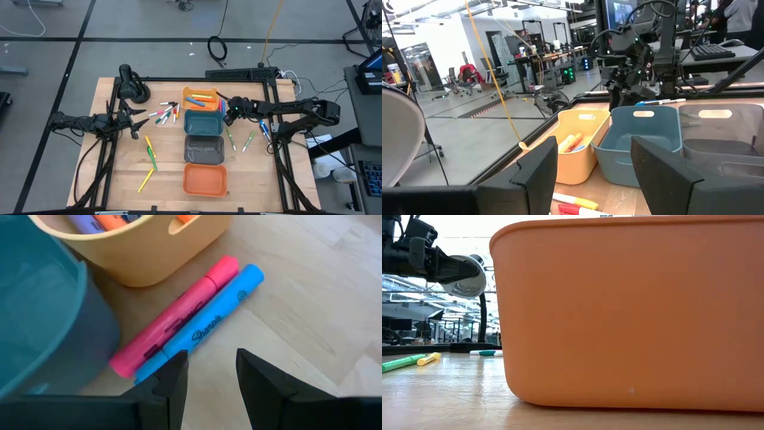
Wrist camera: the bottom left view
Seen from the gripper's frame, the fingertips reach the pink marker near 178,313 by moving 20 millimeters to the left, 12 millimeters up and 43 millimeters forward.
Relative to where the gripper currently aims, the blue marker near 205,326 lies 1 millimeter to the left and 6 millimeters up.
